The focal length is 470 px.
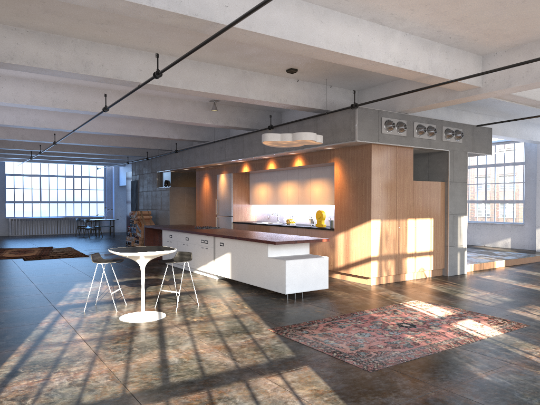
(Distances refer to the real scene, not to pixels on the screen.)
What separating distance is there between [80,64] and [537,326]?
7.24 m

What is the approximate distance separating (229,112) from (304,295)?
5443mm

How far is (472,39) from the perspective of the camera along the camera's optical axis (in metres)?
6.79

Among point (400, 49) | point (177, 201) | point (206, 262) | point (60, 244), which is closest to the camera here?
point (400, 49)

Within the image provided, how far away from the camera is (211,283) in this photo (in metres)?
9.15

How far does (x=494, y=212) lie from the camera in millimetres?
16760

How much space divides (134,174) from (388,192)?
13.3 m

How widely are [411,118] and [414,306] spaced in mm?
4029

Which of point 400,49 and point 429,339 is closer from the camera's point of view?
point 429,339

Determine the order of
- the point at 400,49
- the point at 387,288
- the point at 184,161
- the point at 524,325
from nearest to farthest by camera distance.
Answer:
the point at 524,325, the point at 400,49, the point at 387,288, the point at 184,161

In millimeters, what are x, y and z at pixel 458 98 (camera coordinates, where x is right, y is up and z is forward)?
(2867, 1936, 7943)

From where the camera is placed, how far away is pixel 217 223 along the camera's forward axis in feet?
46.8

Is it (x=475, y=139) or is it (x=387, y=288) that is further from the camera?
(x=475, y=139)

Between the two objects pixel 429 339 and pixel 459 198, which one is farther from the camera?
pixel 459 198

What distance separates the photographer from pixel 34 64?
6.45 meters

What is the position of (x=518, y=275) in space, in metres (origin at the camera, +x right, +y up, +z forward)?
(4.99, -1.37, 10.21)

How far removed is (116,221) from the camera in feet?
82.3

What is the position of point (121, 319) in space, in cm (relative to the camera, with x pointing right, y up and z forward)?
(-228, -145, 632)

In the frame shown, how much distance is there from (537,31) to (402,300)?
4406mm

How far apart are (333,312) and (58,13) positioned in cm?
538

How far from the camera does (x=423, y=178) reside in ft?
34.9

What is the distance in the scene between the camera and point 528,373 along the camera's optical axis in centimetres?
434

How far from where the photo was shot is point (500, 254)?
12.9 metres
